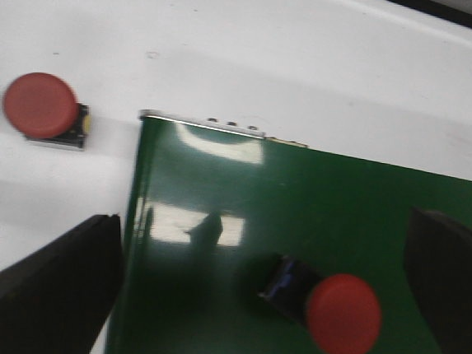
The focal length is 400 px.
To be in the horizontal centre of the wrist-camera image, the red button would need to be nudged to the right.
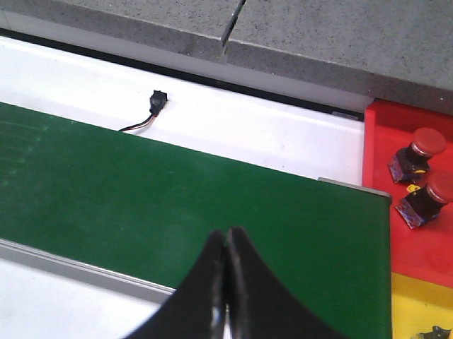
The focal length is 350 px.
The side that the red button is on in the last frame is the right.
